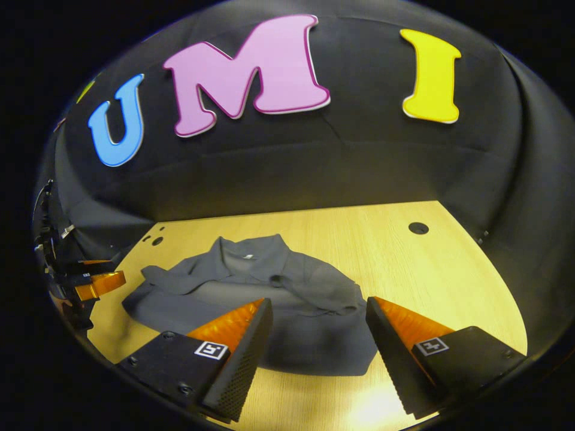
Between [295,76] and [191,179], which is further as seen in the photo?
[191,179]

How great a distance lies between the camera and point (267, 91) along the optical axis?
0.932 ft

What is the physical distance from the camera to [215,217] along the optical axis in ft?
2.02

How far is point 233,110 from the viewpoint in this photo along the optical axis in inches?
12.46

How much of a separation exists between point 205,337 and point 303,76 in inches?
15.96

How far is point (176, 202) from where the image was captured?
0.53m

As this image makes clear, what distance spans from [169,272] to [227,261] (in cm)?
16.9

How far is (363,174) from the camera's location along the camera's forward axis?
17.08 inches

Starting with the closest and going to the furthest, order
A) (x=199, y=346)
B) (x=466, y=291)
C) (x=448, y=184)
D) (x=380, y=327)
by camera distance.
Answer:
(x=199, y=346), (x=380, y=327), (x=466, y=291), (x=448, y=184)

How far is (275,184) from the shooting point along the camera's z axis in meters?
0.48

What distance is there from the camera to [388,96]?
26.3cm

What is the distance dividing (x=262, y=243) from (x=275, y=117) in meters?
0.32

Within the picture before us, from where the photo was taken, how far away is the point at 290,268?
1.188 feet

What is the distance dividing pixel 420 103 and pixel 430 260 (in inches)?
14.91

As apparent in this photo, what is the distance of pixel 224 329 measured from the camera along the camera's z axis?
0.09 metres

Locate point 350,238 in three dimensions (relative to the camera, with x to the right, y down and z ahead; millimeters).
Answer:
(145, 61, 423)

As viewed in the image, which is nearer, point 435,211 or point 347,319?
point 347,319

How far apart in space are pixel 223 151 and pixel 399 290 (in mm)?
479

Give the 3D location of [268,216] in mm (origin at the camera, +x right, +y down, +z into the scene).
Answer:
(-58, 5, 572)

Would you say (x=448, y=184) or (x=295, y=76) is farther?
(x=448, y=184)

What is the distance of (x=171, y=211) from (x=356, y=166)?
1.904ft

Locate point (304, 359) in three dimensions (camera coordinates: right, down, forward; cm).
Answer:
(1.5, 22.9, 19.7)

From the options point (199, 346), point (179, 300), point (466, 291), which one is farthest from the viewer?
point (179, 300)
